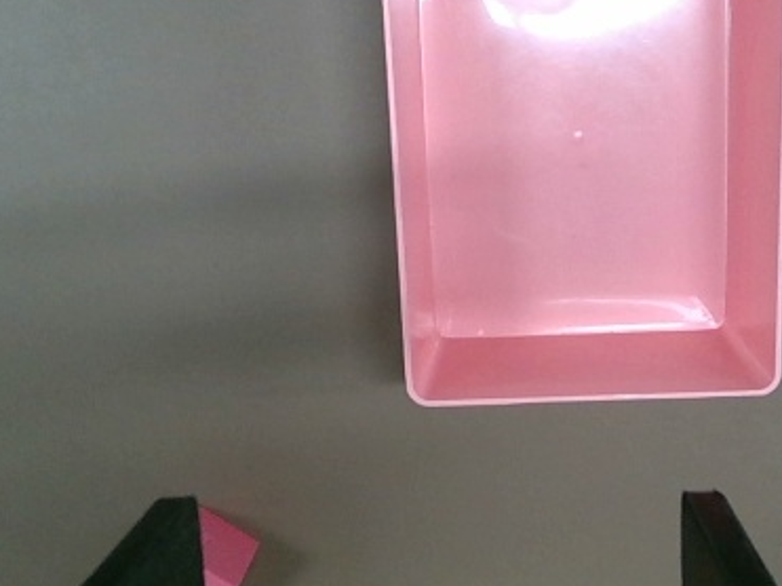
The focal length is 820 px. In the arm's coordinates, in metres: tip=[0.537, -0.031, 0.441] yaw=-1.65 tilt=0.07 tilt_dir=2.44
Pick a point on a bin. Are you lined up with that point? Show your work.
Bin: pixel (397, 142)
Where the gripper would land: (500, 184)
Gap right in the picture ≈ -0.060 m
Gap up in the picture ≈ 0.041 m
Picture right, in the arm's axes = (cos(yaw), sin(yaw)) = (cos(-1.65), sin(-1.65)) = (-0.079, -0.997)
Picture up, in the arm's axes = (-sin(yaw), cos(yaw)) = (0.997, -0.079)
Move = gap right × picture right + gap up × picture up = -0.060 × (-0.079, -0.997) + 0.041 × (0.997, -0.079) = (0.046, 0.057) m
New position = tip + move = (0.537, -0.031) + (0.046, 0.057) = (0.583, 0.026) m
Distance to move = √(0.046² + 0.057²) = 0.073 m
Lined up (within 0.02 m)? 0.073 ≥ 0.02, so no
